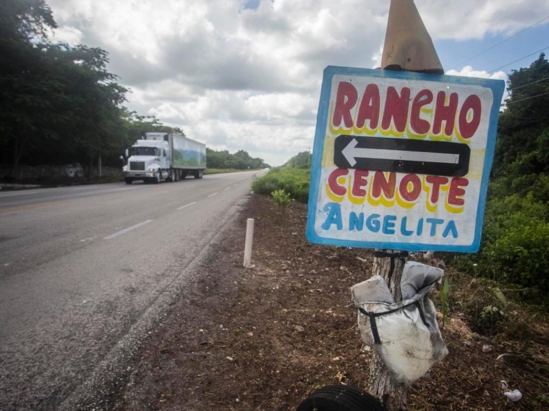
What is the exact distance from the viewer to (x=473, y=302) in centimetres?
402

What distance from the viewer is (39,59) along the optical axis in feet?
66.4

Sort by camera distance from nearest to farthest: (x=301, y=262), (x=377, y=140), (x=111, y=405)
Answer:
(x=377, y=140)
(x=111, y=405)
(x=301, y=262)

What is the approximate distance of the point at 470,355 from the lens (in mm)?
2971

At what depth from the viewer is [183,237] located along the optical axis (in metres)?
7.42

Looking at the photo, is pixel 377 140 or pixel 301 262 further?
pixel 301 262

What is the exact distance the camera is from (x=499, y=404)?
2.43 meters

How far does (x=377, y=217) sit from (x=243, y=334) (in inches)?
87.4

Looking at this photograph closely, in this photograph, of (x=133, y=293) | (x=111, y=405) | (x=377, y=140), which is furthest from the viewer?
(x=133, y=293)

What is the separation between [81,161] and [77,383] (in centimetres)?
3442

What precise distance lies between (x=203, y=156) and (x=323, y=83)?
39964 millimetres

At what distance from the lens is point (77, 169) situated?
31.0 meters

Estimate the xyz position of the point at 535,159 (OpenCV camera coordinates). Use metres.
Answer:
(17.59, -3.08, 23.05)

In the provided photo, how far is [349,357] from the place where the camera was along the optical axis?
2.88 meters

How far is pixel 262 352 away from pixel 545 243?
5.25m

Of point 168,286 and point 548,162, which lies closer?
point 168,286

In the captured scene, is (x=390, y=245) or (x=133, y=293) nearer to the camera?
(x=390, y=245)

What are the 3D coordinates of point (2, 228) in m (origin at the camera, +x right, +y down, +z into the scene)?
(-5.95, 0.51, 7.48)

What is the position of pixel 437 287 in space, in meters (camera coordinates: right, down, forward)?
(2.29, 1.16, 4.82)

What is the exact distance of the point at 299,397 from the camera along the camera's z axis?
7.85 feet

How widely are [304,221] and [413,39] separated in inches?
346

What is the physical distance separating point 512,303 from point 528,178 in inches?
847

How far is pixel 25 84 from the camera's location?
1917cm
